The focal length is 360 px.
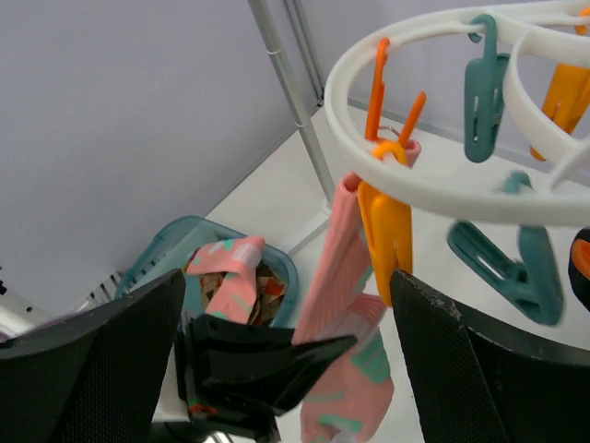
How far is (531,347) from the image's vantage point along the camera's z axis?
72 mm

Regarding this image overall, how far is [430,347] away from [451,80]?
718 millimetres

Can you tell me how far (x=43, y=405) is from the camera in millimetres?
64

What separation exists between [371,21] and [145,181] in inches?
23.32

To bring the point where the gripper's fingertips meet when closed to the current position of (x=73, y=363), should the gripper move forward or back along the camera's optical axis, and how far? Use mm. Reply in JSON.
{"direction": "back", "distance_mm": 77}

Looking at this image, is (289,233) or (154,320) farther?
(289,233)

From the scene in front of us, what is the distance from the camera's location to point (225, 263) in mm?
620

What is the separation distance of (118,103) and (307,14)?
480mm

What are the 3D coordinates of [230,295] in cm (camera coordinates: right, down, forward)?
(-11.2, 12.3, 62.5)

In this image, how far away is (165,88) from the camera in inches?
29.46

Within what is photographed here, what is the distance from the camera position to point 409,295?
0.402ft

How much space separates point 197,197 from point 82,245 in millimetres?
284

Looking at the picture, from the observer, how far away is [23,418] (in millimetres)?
61

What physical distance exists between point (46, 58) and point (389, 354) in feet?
2.43

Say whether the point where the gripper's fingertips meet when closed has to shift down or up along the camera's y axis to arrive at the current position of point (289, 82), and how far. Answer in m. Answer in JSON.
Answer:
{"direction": "up", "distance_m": 0.213}

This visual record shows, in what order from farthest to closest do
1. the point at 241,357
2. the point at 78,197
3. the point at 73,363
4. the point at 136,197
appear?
the point at 136,197, the point at 78,197, the point at 241,357, the point at 73,363

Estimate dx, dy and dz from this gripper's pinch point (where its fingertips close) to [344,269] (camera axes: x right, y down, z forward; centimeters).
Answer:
(3.7, 1.0, 9.8)

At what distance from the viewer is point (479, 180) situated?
2.252ft

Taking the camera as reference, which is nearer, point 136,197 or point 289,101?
point 289,101

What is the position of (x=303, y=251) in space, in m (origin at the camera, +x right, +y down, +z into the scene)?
(0.018, 0.054, 0.726)

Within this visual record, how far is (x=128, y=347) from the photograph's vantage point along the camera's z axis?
0.316 ft

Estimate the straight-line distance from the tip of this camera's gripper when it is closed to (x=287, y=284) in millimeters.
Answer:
472

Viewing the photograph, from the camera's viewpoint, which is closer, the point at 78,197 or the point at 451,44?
the point at 451,44

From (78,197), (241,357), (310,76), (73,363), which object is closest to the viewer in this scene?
(73,363)

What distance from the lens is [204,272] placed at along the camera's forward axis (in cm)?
65.2

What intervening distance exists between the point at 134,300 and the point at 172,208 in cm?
83.3

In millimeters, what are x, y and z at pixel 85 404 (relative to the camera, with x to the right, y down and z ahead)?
(-45, 38, 76)
